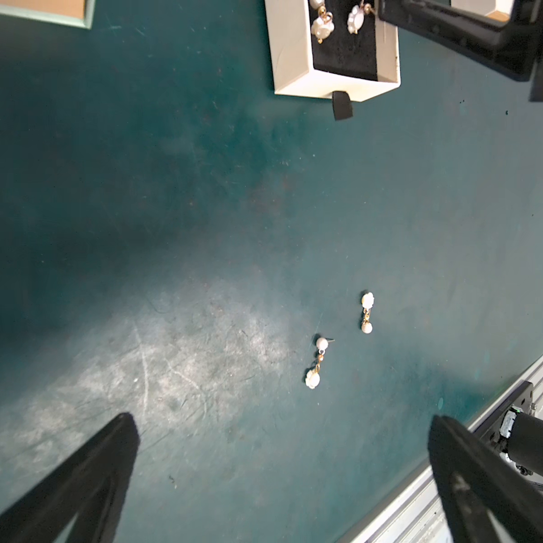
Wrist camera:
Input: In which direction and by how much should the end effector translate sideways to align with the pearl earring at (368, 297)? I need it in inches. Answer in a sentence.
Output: The left/right gap between the gripper fingers and the pearl earring at (368, 297) measures 2.5 in to the right.
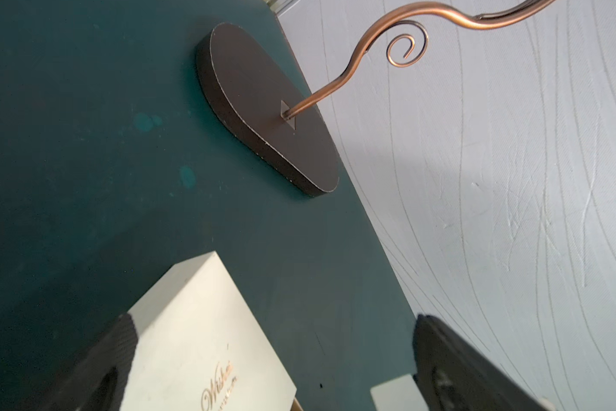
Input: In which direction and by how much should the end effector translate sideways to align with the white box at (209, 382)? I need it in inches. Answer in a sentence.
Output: The left/right gap between the gripper fingers and the white box at (209, 382) measures 1.1 in to the left.
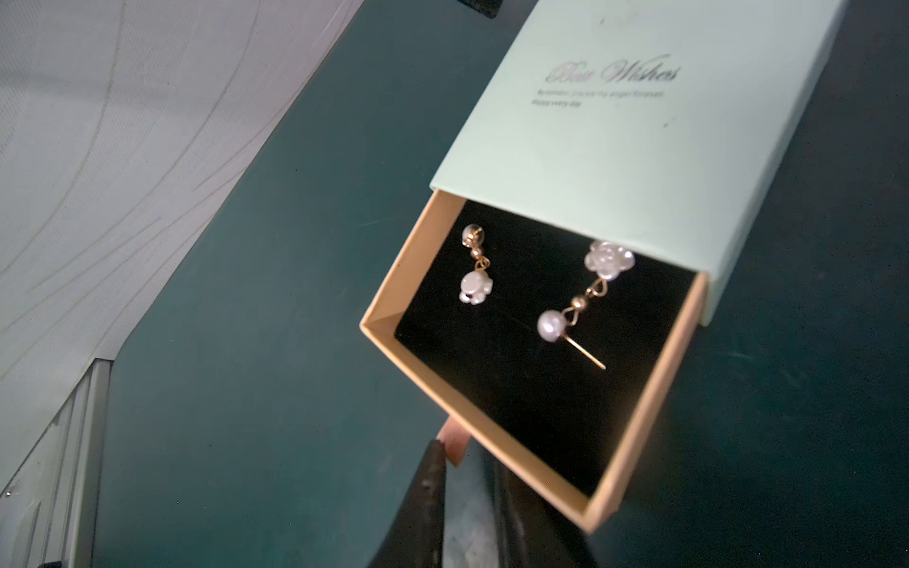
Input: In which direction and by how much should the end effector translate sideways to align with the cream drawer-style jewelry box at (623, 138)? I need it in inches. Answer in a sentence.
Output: The left/right gap between the gripper fingers and the cream drawer-style jewelry box at (623, 138) measures 1.6 in to the right.
